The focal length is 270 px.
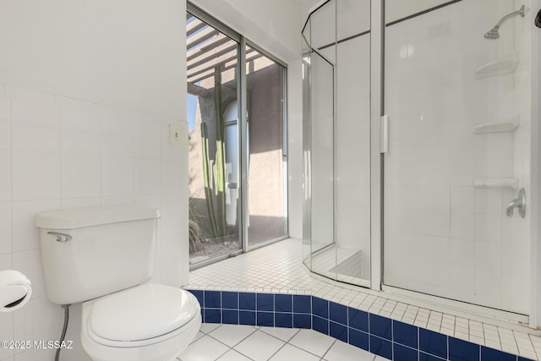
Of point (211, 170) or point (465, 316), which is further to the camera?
point (211, 170)

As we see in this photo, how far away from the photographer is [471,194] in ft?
5.00

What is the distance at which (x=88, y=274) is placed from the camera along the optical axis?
1.11 meters

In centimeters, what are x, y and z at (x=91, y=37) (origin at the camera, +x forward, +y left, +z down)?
(132, 88, -70)

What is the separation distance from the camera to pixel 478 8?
1516mm

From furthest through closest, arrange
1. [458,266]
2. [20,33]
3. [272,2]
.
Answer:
[272,2] → [458,266] → [20,33]

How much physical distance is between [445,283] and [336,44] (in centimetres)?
175

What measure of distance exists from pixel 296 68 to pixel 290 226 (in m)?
1.73

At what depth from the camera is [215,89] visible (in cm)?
220

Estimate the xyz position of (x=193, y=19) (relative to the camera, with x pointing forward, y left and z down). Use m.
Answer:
(2.01, 0.58, -1.21)

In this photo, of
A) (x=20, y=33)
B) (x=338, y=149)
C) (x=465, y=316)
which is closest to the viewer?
(x=20, y=33)

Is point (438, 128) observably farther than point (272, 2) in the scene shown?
No

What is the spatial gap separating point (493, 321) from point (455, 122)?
108cm

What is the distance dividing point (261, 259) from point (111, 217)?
1293mm

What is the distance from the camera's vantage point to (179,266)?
170 centimetres

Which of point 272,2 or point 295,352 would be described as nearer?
point 295,352

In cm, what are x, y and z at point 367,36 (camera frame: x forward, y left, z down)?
(171, -62, -92)

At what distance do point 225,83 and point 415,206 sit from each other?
1.74 meters

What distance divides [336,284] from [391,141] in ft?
3.14

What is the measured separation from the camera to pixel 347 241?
1.89 metres

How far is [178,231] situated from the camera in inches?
67.6

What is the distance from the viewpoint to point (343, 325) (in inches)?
56.1

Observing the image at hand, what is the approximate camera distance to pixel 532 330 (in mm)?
1186
